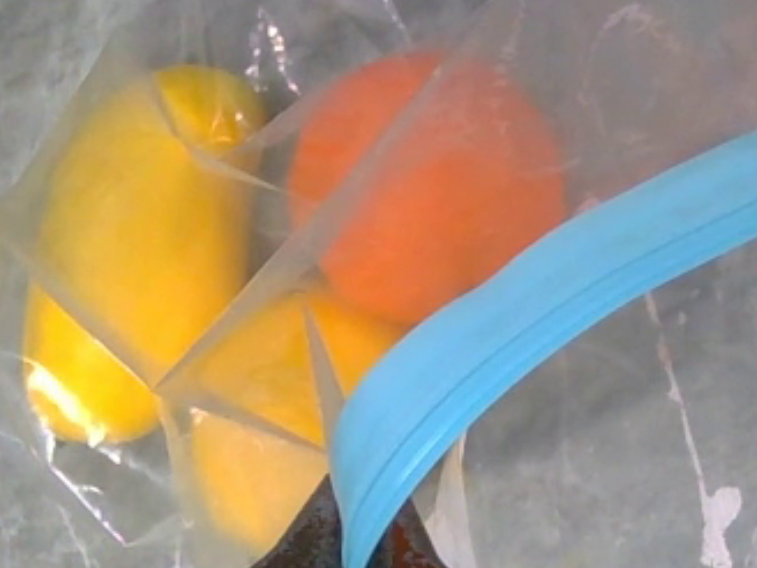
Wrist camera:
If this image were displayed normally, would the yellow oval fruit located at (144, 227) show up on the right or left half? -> Left
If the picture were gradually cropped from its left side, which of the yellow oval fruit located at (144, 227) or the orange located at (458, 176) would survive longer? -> The orange
